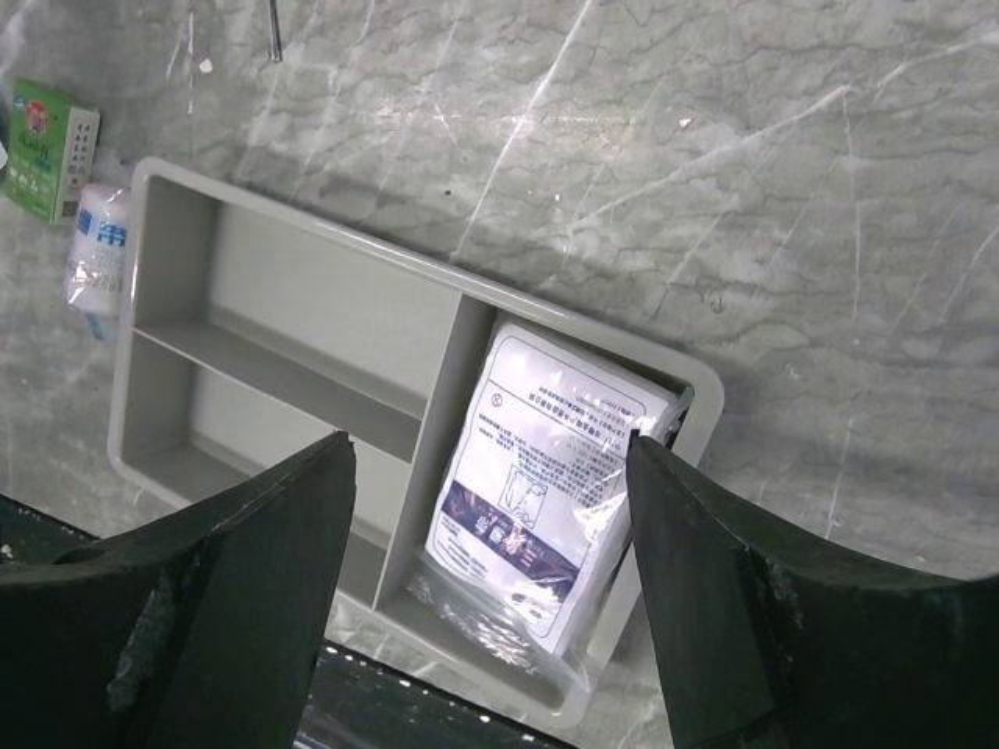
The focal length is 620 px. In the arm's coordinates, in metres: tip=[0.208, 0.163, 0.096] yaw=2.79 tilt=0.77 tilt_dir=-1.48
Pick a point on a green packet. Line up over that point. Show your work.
Green packet: at (53, 128)
Going straight down, the gripper lands at: (559, 398)
Gap right in the picture ≈ -0.244 m
Gap up in the picture ≈ 0.100 m
Picture right, in the arm's axes = (cos(yaw), sin(yaw)) = (cos(2.79), sin(2.79)) = (-0.939, 0.344)
Picture up, in the arm's axes = (-sin(yaw), cos(yaw)) = (-0.344, -0.939)
Move = gap right × picture right + gap up × picture up = -0.244 × (-0.939, 0.344) + 0.100 × (-0.344, -0.939) = (0.195, -0.178) m
Target = tip + move = (0.208, 0.163) + (0.195, -0.178) = (0.403, -0.015) m
Distance to move = √(0.195² + (-0.178)²) = 0.264 m
Lined up before moving (within 0.02 m)? 0.264 ≥ 0.02, so no
